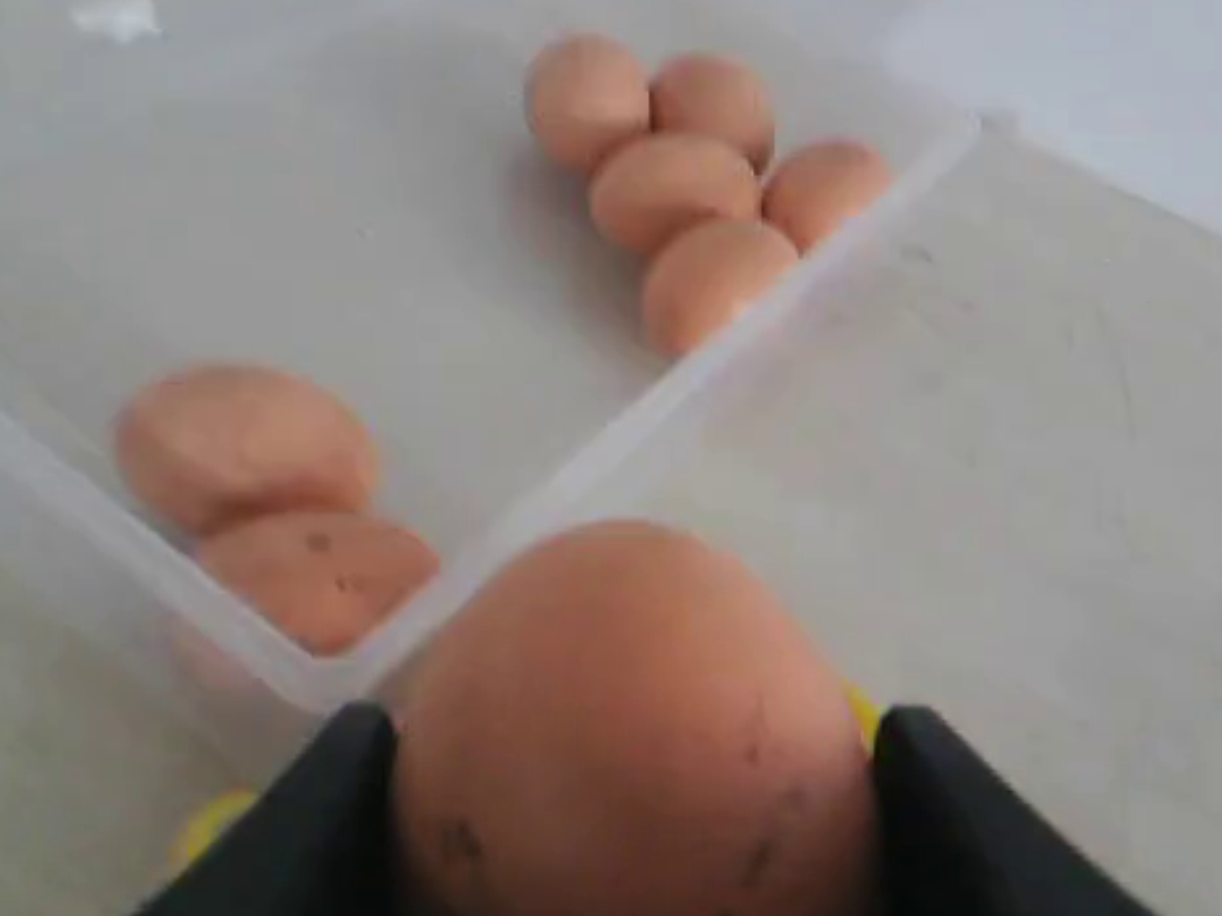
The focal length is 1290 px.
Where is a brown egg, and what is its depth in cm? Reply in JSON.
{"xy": [720, 263], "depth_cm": 37.1}
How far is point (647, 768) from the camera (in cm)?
9.3
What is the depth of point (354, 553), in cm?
26.1
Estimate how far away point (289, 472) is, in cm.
28.6
